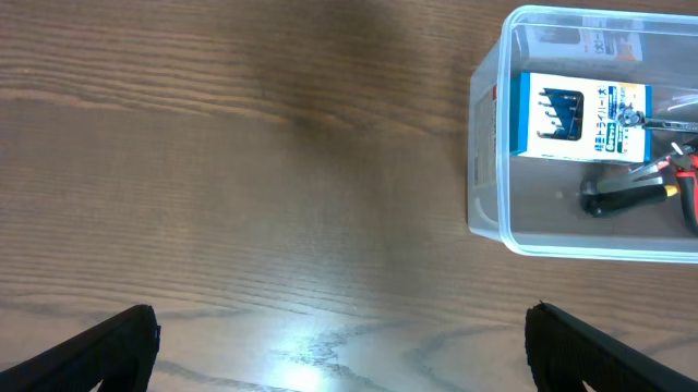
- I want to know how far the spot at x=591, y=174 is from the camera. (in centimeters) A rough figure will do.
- Looks like 36 cm.
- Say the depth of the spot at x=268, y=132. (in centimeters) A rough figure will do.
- The spot at x=268, y=132 sits about 34 cm away.
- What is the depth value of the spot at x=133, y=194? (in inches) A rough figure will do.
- Looks like 13 in.
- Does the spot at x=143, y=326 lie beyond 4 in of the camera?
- No.
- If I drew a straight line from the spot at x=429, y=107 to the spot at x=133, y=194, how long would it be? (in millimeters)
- Just about 296 mm.
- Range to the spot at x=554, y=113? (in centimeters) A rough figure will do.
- Its depth is about 33 cm.
